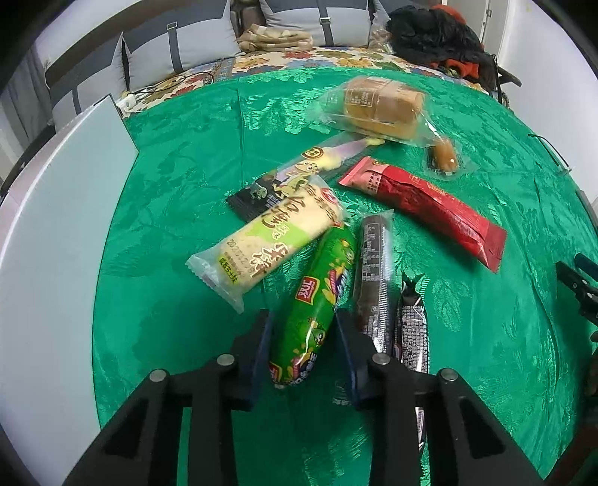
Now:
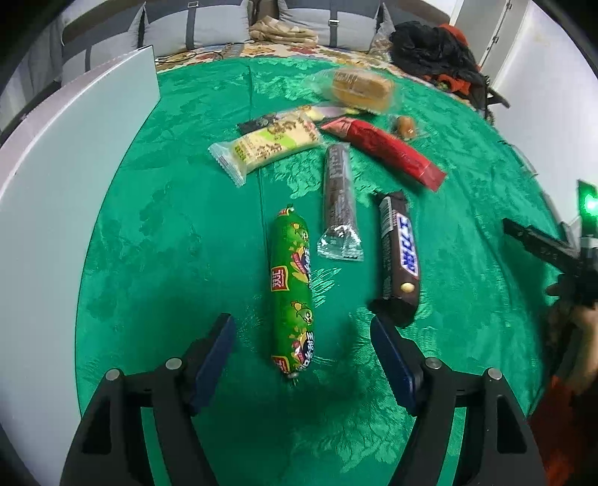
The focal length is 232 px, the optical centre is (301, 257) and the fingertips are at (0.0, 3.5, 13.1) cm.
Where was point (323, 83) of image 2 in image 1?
[333, 111]
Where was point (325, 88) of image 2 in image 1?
[338, 116]
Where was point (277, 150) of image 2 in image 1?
[281, 255]
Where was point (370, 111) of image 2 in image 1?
[399, 141]
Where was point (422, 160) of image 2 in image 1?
[479, 225]
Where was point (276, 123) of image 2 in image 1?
[275, 203]
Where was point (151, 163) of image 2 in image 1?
[132, 267]
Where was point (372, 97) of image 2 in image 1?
[402, 125]
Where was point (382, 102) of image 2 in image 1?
[413, 126]
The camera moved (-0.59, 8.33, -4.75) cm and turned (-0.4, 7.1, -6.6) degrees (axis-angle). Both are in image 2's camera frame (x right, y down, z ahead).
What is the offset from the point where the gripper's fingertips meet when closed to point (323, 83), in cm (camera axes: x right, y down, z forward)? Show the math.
In image 1: (333, 111)
Lens distortion: too large to triangulate
Depth: about 22.4 cm
Right of the camera: about 2.6 cm
Down from the camera: about -21.2 cm
From the fingertips = (right, down, depth) - fingertips = (2.6, -21.2, 22.4) - (0.0, 3.5, 13.1) = (2.6, -24.7, 9.3) cm
Between the fingers? no
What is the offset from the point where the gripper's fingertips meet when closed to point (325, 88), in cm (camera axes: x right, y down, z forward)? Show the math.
In image 1: (338, 116)
Lens distortion: too large to triangulate
Depth: about 22.7 cm
Right of the camera: about 2.9 cm
Down from the camera: about -20.8 cm
From the fingertips = (right, down, depth) - fingertips = (2.9, -20.8, 22.7) - (0.0, 3.5, 13.1) = (2.9, -24.3, 9.6) cm
Between the fingers? no
